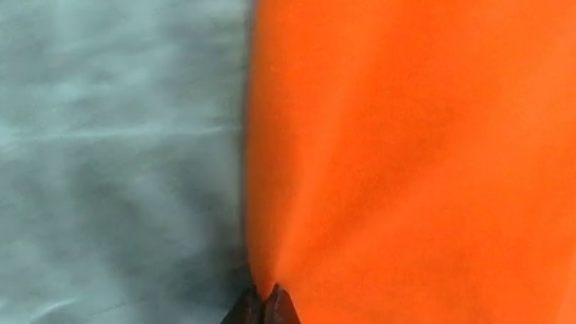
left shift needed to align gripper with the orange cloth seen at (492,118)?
No
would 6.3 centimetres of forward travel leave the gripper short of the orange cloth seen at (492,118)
No
